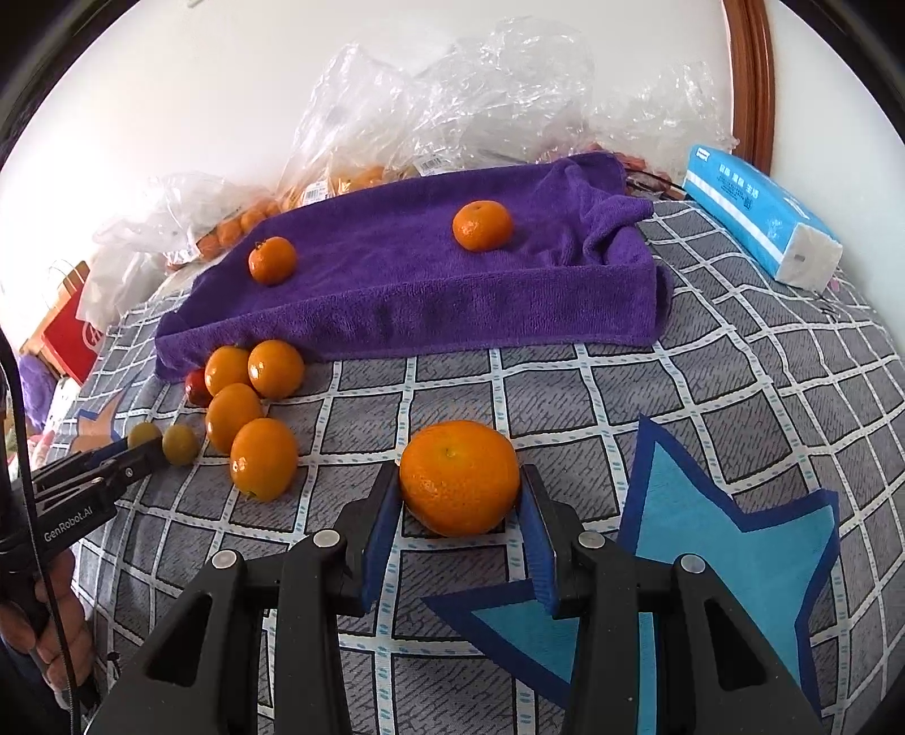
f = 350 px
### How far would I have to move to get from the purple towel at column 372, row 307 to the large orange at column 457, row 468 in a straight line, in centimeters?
9.5cm.

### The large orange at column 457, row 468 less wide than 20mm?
No.

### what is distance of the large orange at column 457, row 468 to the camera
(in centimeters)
10.1cm.

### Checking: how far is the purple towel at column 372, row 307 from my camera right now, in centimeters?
16.0cm.

